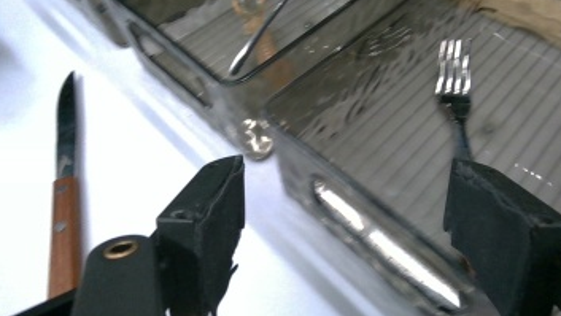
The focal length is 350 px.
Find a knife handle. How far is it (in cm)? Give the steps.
Position in the image: (67, 243)
Edges: (51, 236), (79, 238)
Size in pixels = sqrt((79 - 51)^2 + (238 - 236)^2) = 28 px
Actual size: about 1.6 cm
Distance = focal length * actual size / size in pixels = 350 * 1.6 / 28 = 20.0 cm
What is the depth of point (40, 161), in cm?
24.4
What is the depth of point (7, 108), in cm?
27.3
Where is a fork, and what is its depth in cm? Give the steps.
Position in the image: (453, 86)
Edges: (439, 100), (469, 99)
Size in pixels = sqrt((469 - 439)^2 + (100 - 99)^2) = 30 px
Actual size: about 2.1 cm
Distance = focal length * actual size / size in pixels = 350 * 2.1 / 30 = 24.5 cm
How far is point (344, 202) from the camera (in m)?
0.152
